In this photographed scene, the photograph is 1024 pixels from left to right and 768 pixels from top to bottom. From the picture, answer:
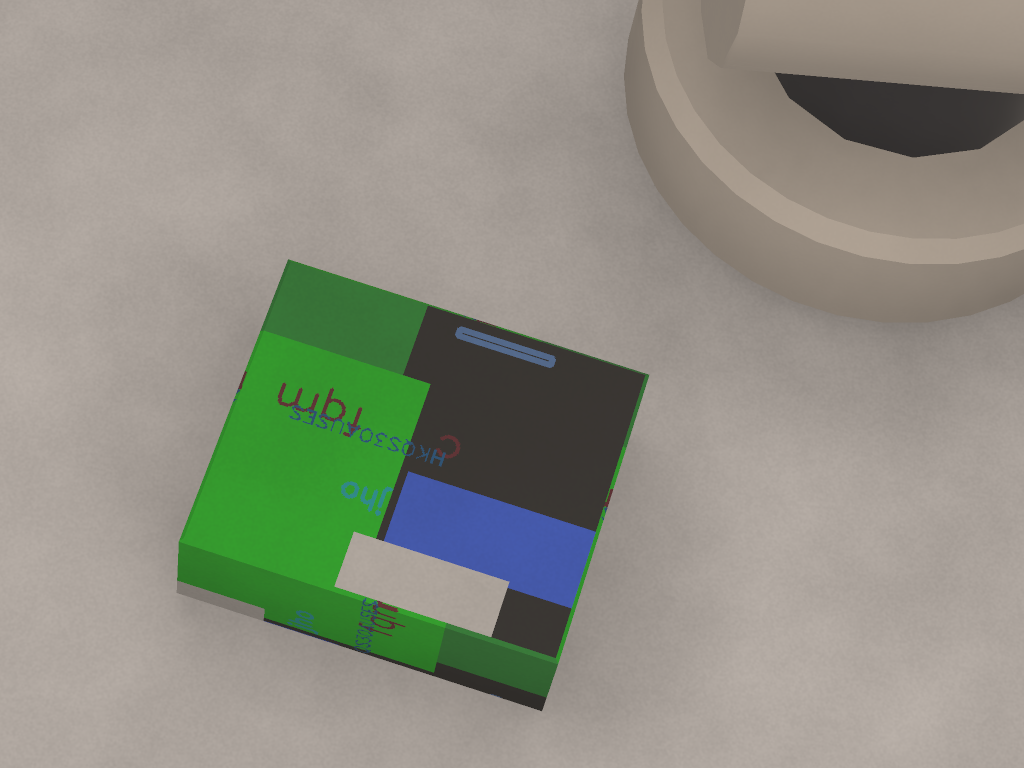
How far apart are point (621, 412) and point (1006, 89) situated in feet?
0.338

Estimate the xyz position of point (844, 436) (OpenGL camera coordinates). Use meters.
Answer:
(0.073, -0.012, -0.678)

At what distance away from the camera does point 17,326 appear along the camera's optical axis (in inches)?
26.27

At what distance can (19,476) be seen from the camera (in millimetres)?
652

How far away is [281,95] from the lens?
2.299 ft

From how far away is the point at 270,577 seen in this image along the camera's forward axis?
62.1 centimetres

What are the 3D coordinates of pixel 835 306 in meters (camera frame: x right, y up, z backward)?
(0.071, 0.017, -0.684)

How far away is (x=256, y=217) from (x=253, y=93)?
0.106ft

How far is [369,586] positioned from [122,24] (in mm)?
161

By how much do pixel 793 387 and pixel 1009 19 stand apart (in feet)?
0.360

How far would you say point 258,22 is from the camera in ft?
2.325

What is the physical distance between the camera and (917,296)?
67.7 centimetres

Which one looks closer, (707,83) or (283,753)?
(283,753)

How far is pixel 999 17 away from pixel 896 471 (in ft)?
0.375

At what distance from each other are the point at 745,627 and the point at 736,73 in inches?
4.76

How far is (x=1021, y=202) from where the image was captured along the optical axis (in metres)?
0.669

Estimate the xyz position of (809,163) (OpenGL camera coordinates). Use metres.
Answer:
(0.064, 0.048, -0.667)

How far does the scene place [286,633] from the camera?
2.108 feet

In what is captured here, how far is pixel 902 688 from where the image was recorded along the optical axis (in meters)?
0.653
